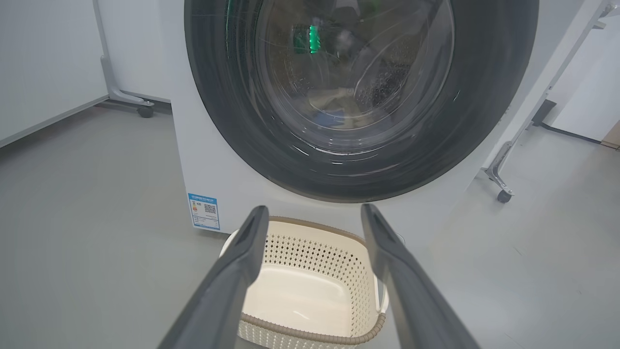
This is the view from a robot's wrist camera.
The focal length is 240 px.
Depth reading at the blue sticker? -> 19.8 inches.
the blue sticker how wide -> 2.4 inches.
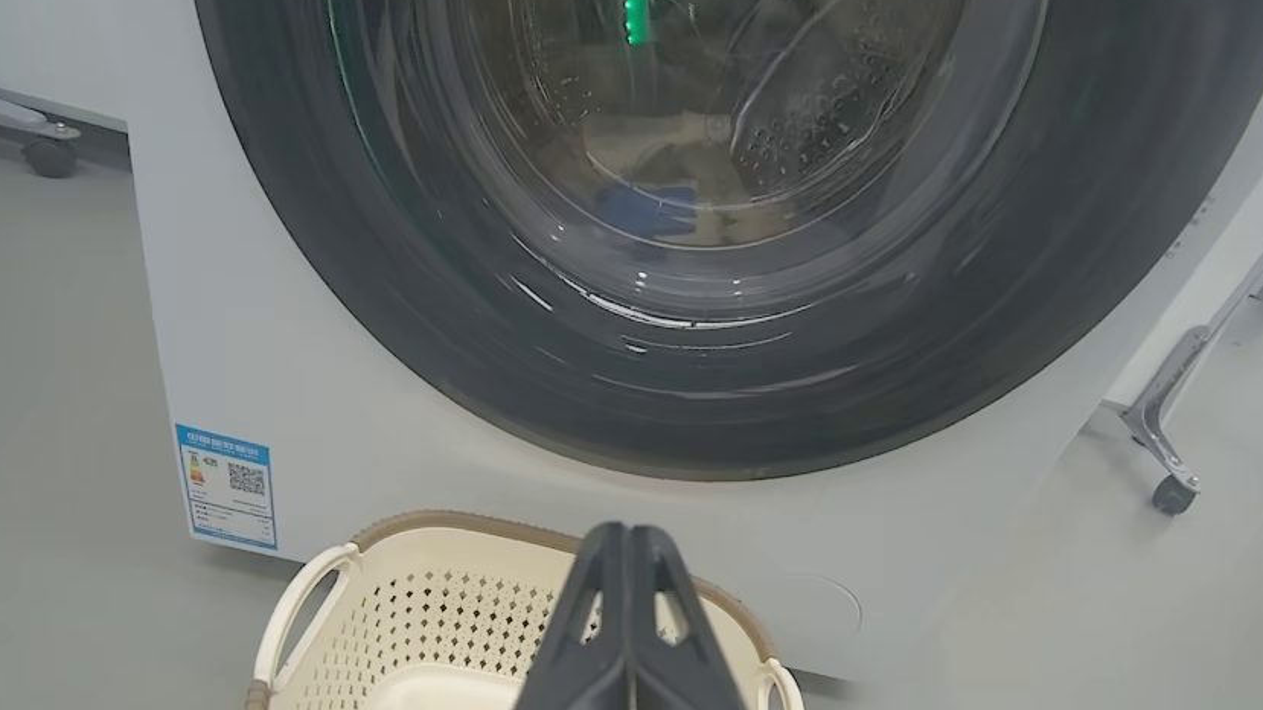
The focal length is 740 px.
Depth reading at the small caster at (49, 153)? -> 35.0 inches.
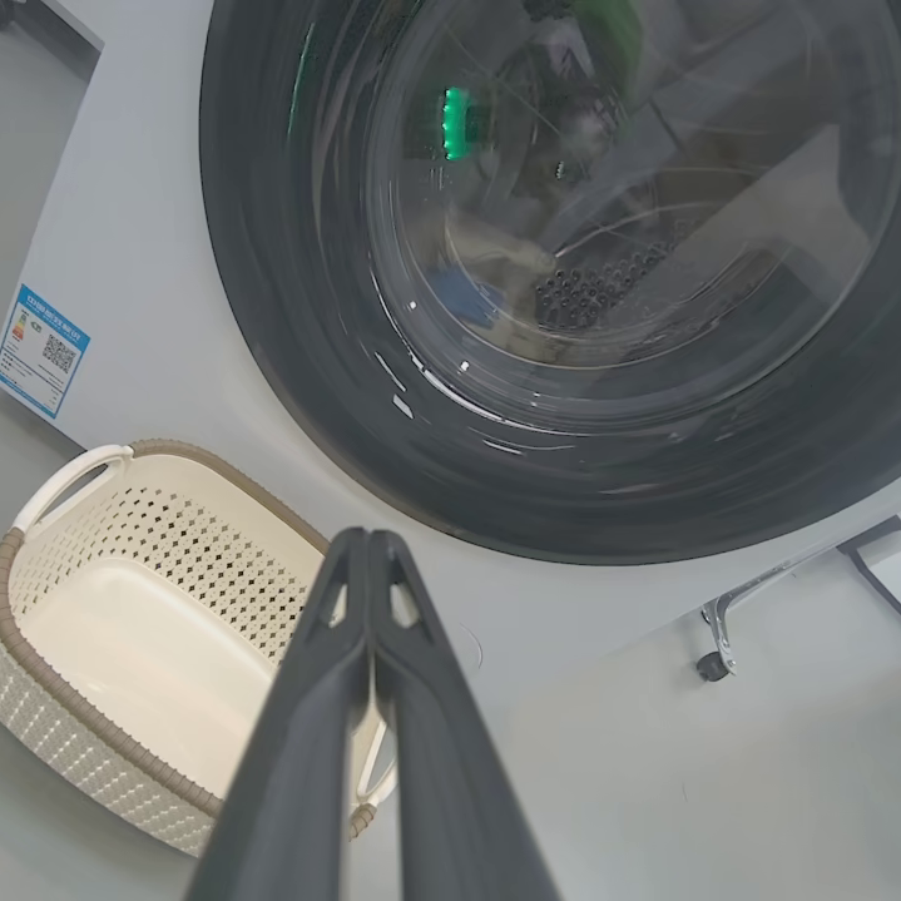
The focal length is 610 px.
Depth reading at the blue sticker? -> 18.0 inches.
